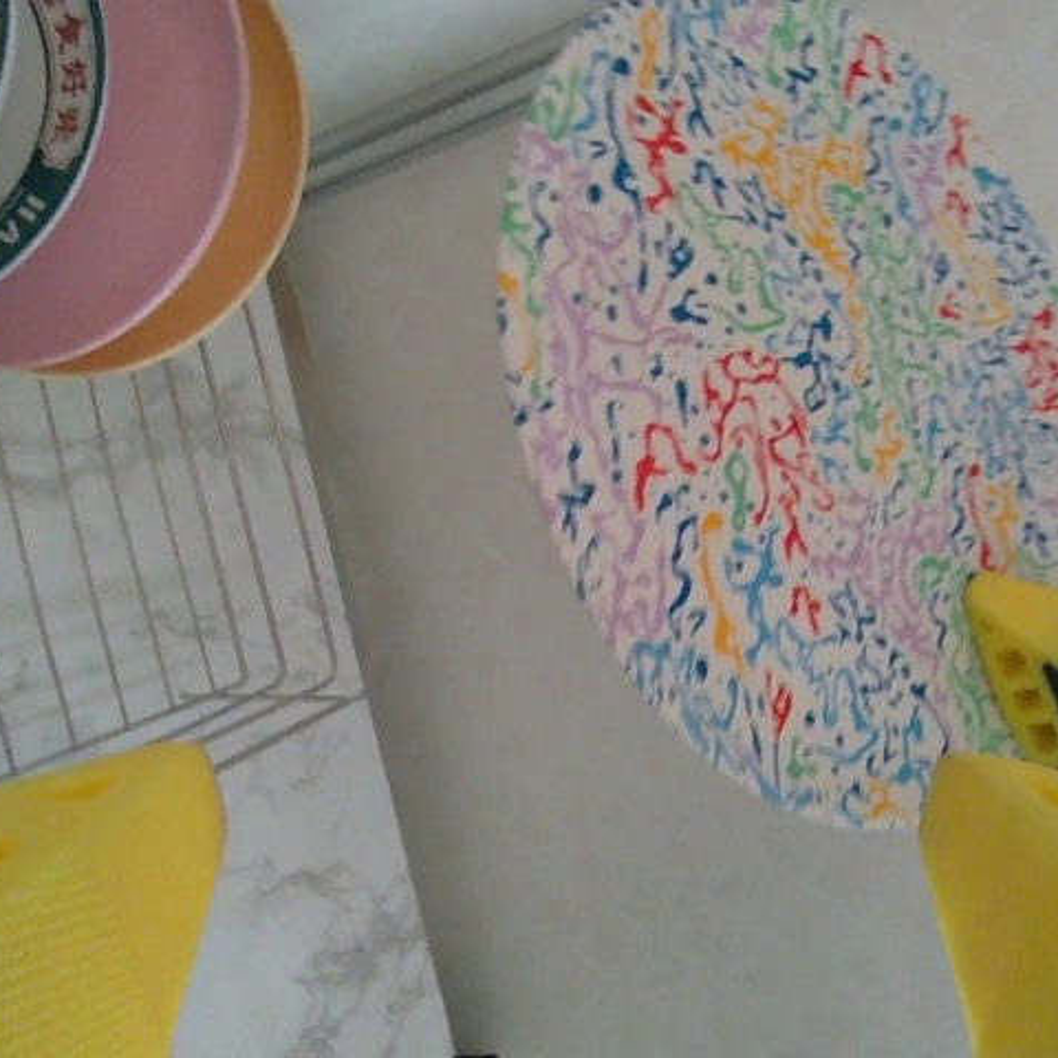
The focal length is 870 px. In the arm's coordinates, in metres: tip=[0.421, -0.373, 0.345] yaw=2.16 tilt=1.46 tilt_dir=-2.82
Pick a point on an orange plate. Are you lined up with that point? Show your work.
Orange plate: at (250, 236)
Spot straight below the gripper: left of the picture
Offset right in the picture ≈ 0.018 m
Offset up in the picture ≈ 0.264 m
Picture right, in the arm's axes = (cos(yaw), sin(yaw)) = (cos(2.16), sin(2.16)) = (-0.556, 0.831)
Picture up, in the arm's axes = (-sin(yaw), cos(yaw)) = (-0.831, -0.556)
Move = offset right × picture right + offset up × picture up = 0.018 × (-0.556, 0.831) + 0.264 × (-0.831, -0.556) = (-0.229, -0.132) m
Goal = tip + move = (0.421, -0.373) + (-0.229, -0.132) = (0.192, -0.505) m
Length of the move = √((-0.229)² + (-0.132)²) = 0.264 m
Lined up (within 0.02 m)? 0.264 ≥ 0.02, so no
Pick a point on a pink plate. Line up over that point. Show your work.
Pink plate: at (142, 219)
Spot straight below the gripper: left of the picture
Offset right in the picture ≈ -0.012 m (measured parallel to the ground, though from here the point appears right of the landing spot)
Offset up in the picture ≈ 0.234 m
Picture right, in the arm's axes = (cos(yaw), sin(yaw)) = (cos(2.16), sin(2.16)) = (-0.556, 0.831)
Picture up, in the arm's axes = (-sin(yaw), cos(yaw)) = (-0.831, -0.556)
Move = offset right × picture right + offset up × picture up = -0.012 × (-0.556, 0.831) + 0.234 × (-0.831, -0.556) = (-0.188, -0.140) m
Goal = tip + move = (0.421, -0.373) + (-0.188, -0.140) = (0.233, -0.513) m
Length of the move = √((-0.188)² + (-0.140)²) = 0.234 m
Lined up already (within 0.02 m)? 0.234 ≥ 0.02, so no
